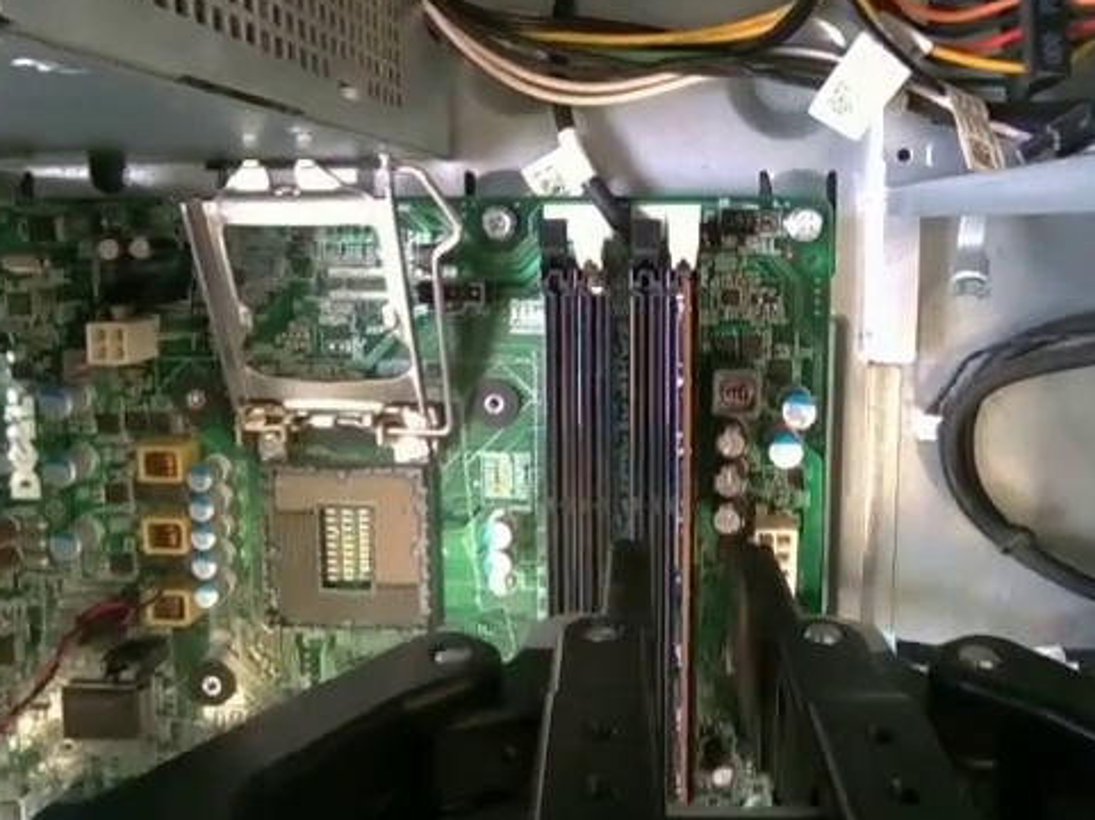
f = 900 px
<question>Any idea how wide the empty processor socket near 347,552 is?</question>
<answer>about 1.5 in</answer>
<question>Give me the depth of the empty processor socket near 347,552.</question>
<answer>about 8.8 in</answer>
